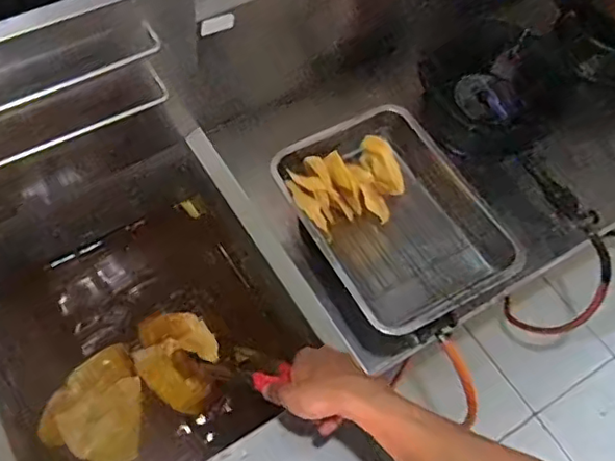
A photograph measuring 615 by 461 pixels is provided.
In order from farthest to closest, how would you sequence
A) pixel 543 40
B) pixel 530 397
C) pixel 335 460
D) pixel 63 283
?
pixel 530 397 → pixel 543 40 → pixel 63 283 → pixel 335 460

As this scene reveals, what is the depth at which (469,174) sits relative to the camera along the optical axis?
49.79 inches

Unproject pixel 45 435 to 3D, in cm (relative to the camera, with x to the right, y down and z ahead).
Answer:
(-33.5, 26.2, 75.3)

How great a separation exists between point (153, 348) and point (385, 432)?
402mm

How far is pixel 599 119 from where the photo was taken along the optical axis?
1459 millimetres

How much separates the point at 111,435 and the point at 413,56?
0.91m

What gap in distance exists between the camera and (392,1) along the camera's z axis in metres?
1.23

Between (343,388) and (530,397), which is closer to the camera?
(343,388)

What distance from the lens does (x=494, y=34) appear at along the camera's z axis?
127.9 centimetres

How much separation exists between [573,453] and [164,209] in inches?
46.67

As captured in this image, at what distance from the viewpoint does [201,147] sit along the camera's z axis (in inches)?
32.12

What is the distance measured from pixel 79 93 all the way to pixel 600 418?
1.47 meters

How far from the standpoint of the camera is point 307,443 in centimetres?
72.9

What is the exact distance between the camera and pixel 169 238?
0.97 meters

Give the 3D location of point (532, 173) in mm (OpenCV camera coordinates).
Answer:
(422, -109, 1181)

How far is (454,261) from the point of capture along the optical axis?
0.92 m

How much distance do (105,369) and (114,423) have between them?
72mm

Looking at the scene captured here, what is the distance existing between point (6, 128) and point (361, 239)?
52.6 cm

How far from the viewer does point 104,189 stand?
0.92 metres

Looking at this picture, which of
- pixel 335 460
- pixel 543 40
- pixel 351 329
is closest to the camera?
pixel 335 460

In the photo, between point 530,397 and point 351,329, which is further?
point 530,397

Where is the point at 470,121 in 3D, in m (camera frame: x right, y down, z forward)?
(0.321, -0.217, 1.224)

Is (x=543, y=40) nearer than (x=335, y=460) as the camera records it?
No
